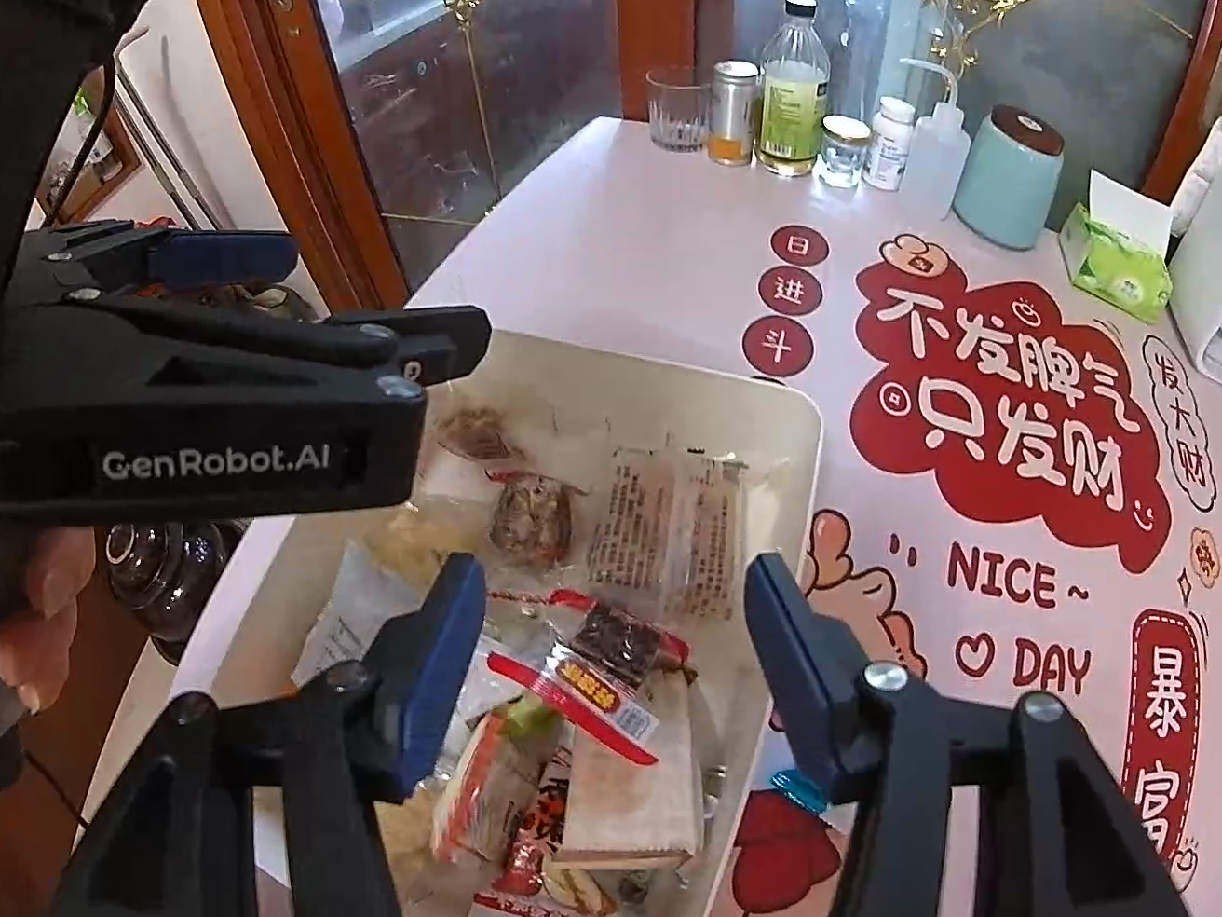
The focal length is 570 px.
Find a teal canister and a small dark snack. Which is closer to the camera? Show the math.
Teal canister: at (1012, 168), depth ≈ 42.4 cm
Small dark snack: at (531, 521), depth ≈ 31.0 cm
Compare the depths: 31.0 < 42.4
Answer: small dark snack
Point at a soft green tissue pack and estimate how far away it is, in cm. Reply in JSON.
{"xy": [1090, 239], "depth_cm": 41.7}
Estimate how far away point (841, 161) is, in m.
0.54
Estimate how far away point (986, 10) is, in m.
0.39
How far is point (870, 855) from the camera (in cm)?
4.4
